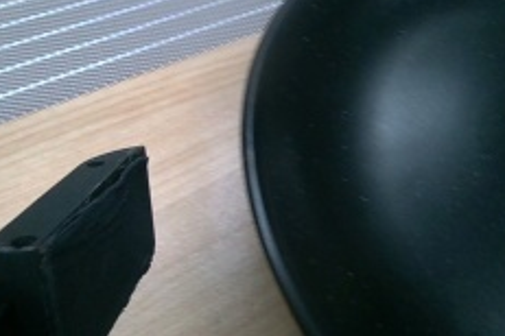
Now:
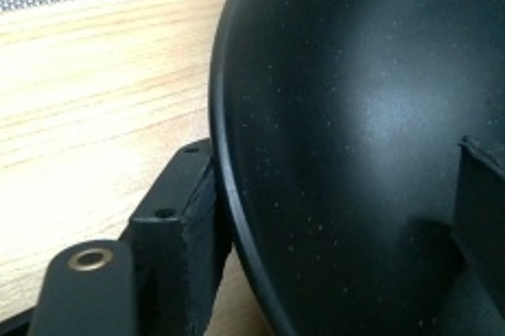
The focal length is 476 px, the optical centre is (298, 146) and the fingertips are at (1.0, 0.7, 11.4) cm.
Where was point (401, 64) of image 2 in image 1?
[393, 115]
